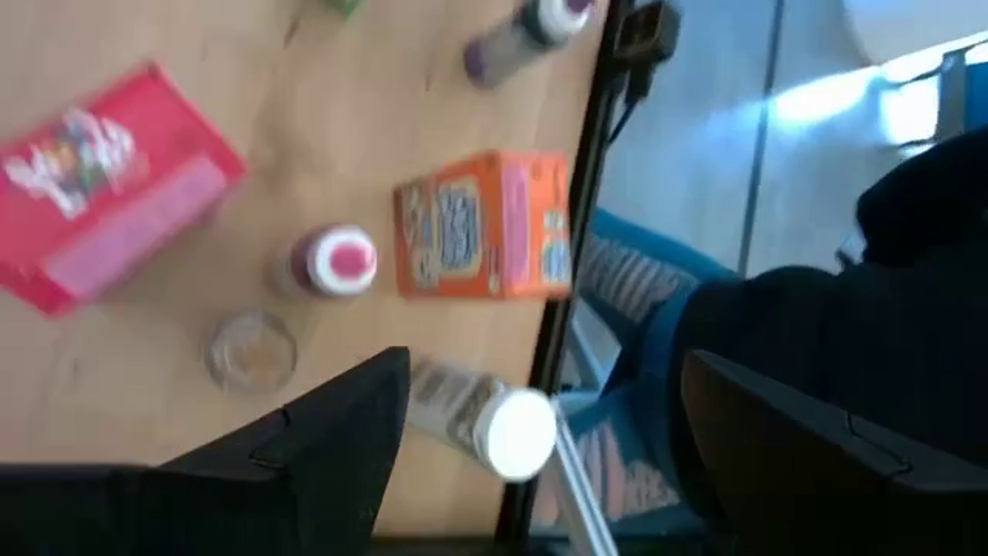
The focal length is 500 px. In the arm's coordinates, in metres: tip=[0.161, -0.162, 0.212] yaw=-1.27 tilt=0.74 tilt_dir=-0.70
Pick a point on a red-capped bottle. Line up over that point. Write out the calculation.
Red-capped bottle: pixel (331, 264)
Where the gripper would land: (281, 325)
Error right in the picture ~ -0.003 m
Error up in the picture ~ 0.029 m
Picture right, in the arm's axes = (cos(yaw), sin(yaw)) = (cos(-1.27), sin(-1.27)) = (0.296, -0.955)
Picture up, in the arm's axes = (-sin(yaw), cos(yaw)) = (0.955, 0.296)
Move = error right * picture right + error up * picture up = -0.003 * (0.296, -0.955) + 0.029 * (0.955, 0.296) = (0.027, 0.011) m
Goal = tip + move = (0.161, -0.162) + (0.027, 0.011) = (0.188, -0.151) m
Distance to move = sqrt(0.027**2 + 0.011**2) = 0.029 m
Already lined up (within 0.02 m)? 0.029 >= 0.02, so no
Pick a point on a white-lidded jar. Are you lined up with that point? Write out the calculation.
White-lidded jar: pixel (487, 420)
Where the gripper would land: (281, 325)
Error right in the picture ~ 0.073 m
Error up in the picture ~ -0.046 m
Picture right, in the arm's axes = (cos(yaw), sin(yaw)) = (cos(-1.27), sin(-1.27)) = (0.296, -0.955)
Picture up, in the arm's axes = (-sin(yaw), cos(yaw)) = (0.955, 0.296)
Move = error right * picture right + error up * picture up = 0.073 * (0.296, -0.955) + (-0.046) * (0.955, 0.296) = (-0.022, -0.083) m
Goal = tip + move = (0.161, -0.162) + (-0.022, -0.083) = (0.139, -0.245) m
Distance to move = sqrt((-0.022)**2 + (-0.083)**2) = 0.086 m
Lined up (within 0.02 m)? 0.086 >= 0.02, so no
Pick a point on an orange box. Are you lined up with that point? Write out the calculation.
Orange box: pixel (487, 224)
Where the gripper would land: (281, 325)
Error right in the picture ~ 0.066 m
Error up in the picture ~ 0.051 m
Picture right, in the arm's axes = (cos(yaw), sin(yaw)) = (cos(-1.27), sin(-1.27)) = (0.296, -0.955)
Picture up, in the arm's axes = (-sin(yaw), cos(yaw)) = (0.955, 0.296)
Move = error right * picture right + error up * picture up = 0.066 * (0.296, -0.955) + 0.051 * (0.955, 0.296) = (0.068, -0.048) m
Goal = tip + move = (0.161, -0.162) + (0.068, -0.048) = (0.229, -0.210) m
Distance to move = sqrt(0.068**2 + (-0.048)**2) = 0.083 m
Lined up (within 0.02 m)? 0.083 >= 0.02, so no
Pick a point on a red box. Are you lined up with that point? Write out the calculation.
Red box: pixel (108, 184)
Where the gripper would land: (281, 325)
Error right in the picture ~ -0.078 m
Error up in the picture ~ 0.049 m
Picture right, in the arm's axes = (cos(yaw), sin(yaw)) = (cos(-1.27), sin(-1.27)) = (0.296, -0.955)
Picture up, in the arm's axes = (-sin(yaw), cos(yaw)) = (0.955, 0.296)
Move = error right * picture right + error up * picture up = -0.078 * (0.296, -0.955) + 0.049 * (0.955, 0.296) = (0.024, 0.089) m
Goal = tip + move = (0.161, -0.162) + (0.024, 0.089) = (0.185, -0.073) m
Distance to move = sqrt(0.024**2 + 0.089**2) = 0.092 m
Lined up (within 0.02 m)? 0.092 >= 0.02, so no
